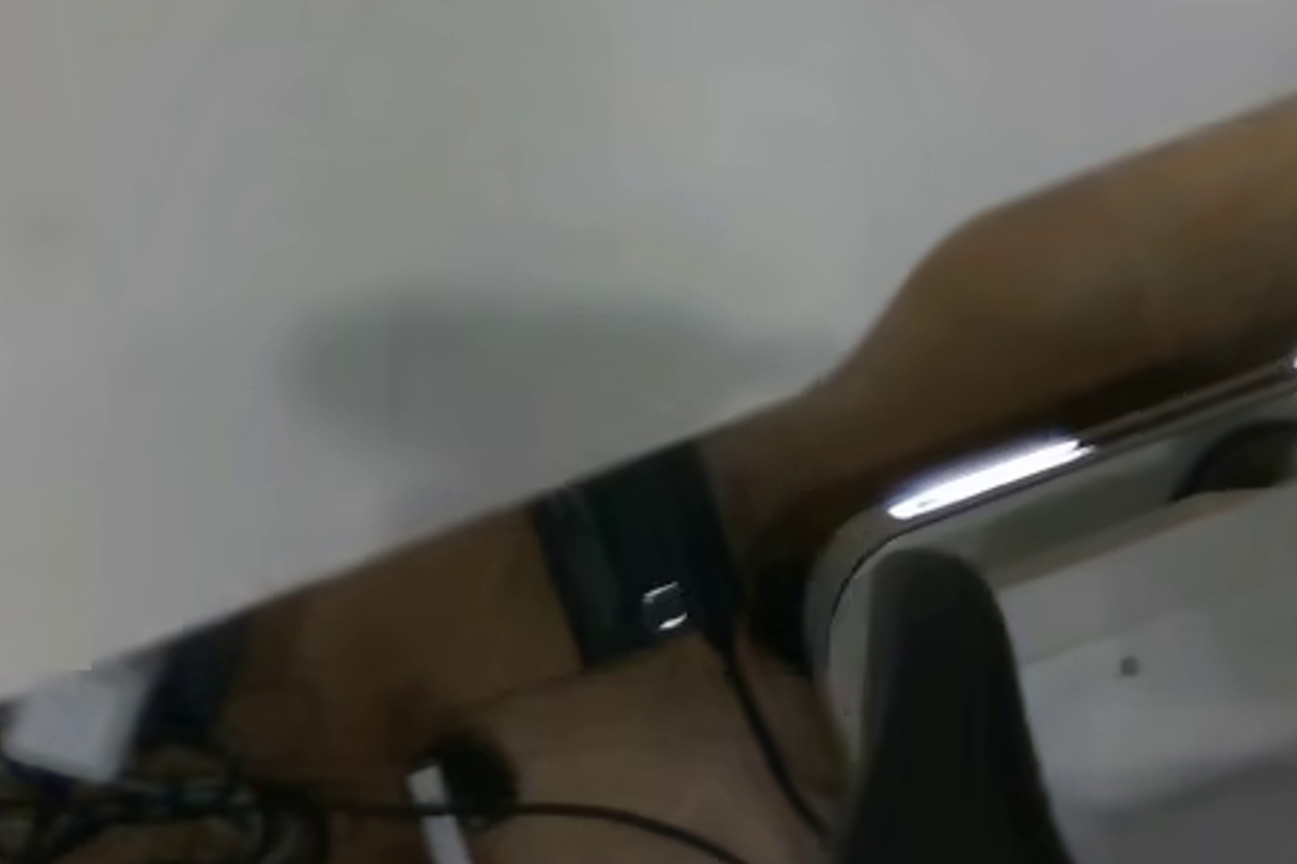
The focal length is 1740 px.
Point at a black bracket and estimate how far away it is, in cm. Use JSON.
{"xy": [634, 560], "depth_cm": 140.5}
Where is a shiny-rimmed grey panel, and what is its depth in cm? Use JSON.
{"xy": [1153, 434], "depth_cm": 104.4}
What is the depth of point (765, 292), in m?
0.41
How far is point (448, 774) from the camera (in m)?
1.43
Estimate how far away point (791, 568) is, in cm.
147.2
